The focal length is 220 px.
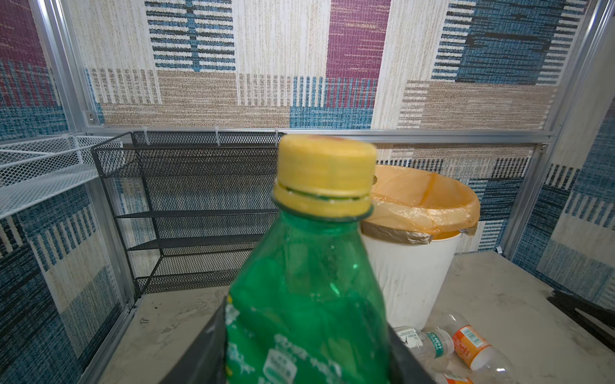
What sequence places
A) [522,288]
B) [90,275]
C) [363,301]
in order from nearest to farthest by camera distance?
[363,301] → [90,275] → [522,288]

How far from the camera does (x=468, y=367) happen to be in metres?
0.415

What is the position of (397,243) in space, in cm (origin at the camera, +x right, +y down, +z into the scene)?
(17.2, 9.0, 36.1)

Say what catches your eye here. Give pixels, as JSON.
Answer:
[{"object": "green bottle", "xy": [309, 299]}]

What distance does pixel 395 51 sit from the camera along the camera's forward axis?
497 mm

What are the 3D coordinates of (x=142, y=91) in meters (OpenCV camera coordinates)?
(-0.317, -0.183, 0.446)

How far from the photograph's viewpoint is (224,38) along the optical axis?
437 millimetres

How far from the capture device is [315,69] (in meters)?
0.484

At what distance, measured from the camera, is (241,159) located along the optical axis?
0.475m

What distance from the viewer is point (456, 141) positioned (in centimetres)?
57.6

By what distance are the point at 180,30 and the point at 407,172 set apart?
0.589 meters

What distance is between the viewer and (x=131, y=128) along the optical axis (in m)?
0.440

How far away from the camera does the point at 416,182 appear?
1.791 feet

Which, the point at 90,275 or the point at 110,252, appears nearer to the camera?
the point at 90,275

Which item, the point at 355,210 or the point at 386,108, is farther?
the point at 386,108

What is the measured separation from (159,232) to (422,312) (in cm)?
62.8

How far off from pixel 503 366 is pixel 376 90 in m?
0.556

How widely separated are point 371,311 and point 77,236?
1.935 ft
